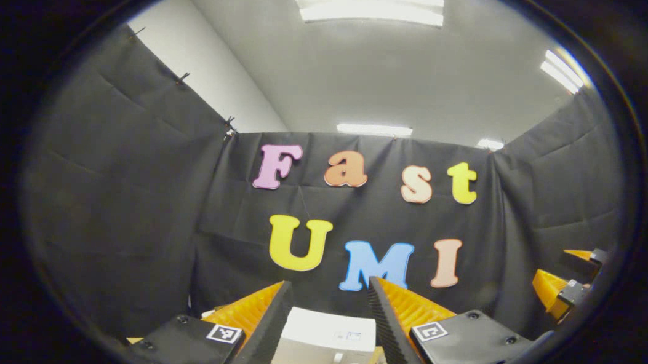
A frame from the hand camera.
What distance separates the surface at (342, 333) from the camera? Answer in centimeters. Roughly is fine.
Somewhere near 52 cm.
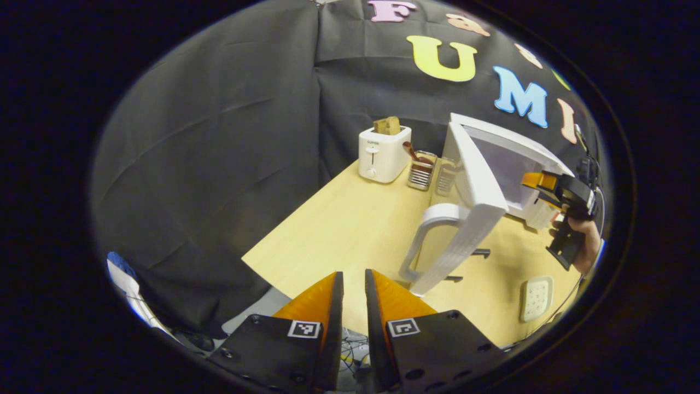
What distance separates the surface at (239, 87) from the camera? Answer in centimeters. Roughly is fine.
Somewhere near 39 cm.
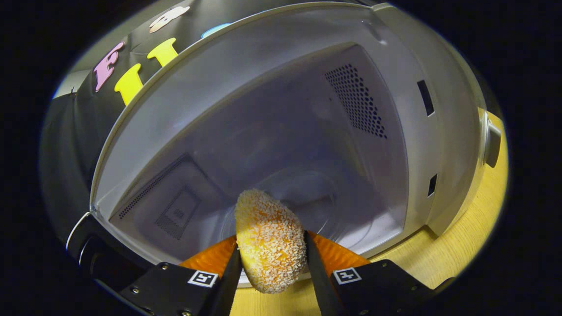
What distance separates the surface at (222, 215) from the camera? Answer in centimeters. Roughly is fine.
Somewhere near 28 cm.
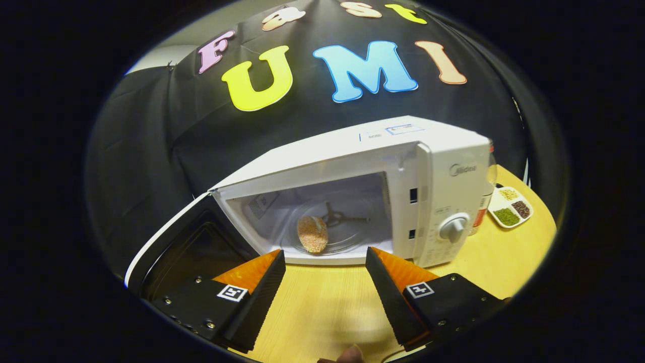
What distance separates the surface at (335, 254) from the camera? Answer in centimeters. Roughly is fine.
Somewhere near 28 cm.
